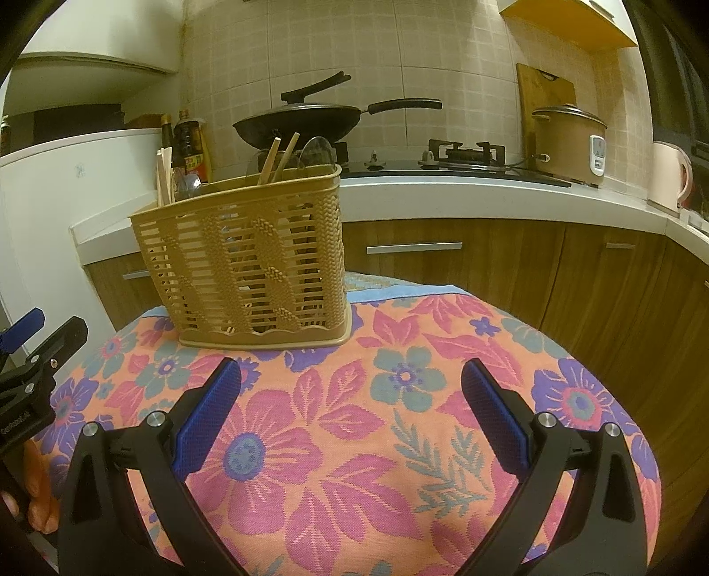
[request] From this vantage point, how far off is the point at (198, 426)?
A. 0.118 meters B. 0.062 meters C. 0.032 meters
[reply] B
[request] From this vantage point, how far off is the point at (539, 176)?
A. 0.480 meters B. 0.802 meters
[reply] A
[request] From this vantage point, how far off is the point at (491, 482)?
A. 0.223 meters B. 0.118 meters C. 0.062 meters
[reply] B
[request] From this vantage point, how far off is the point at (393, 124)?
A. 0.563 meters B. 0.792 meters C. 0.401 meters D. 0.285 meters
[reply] B
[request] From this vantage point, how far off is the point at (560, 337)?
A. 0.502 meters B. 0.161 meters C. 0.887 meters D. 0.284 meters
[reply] A
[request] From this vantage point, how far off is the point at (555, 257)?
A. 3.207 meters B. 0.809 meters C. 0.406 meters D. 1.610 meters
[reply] C
